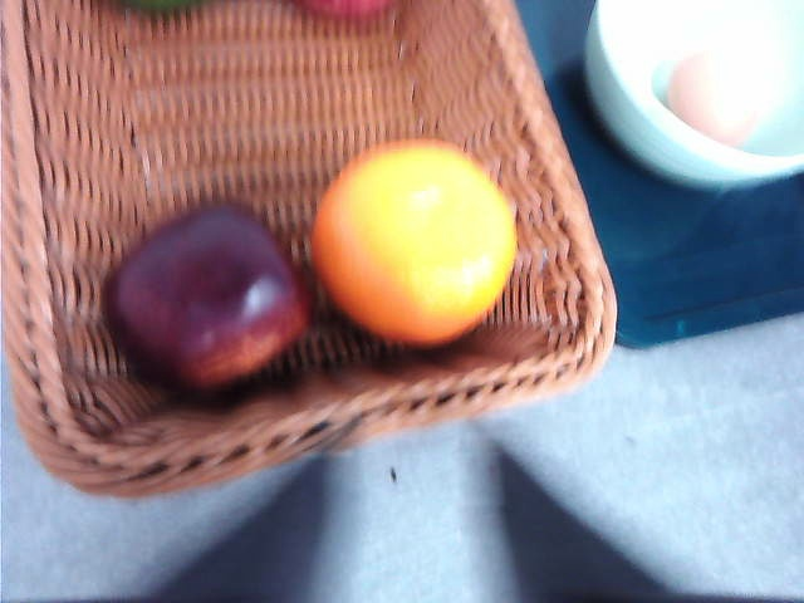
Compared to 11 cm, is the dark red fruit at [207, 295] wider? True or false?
false
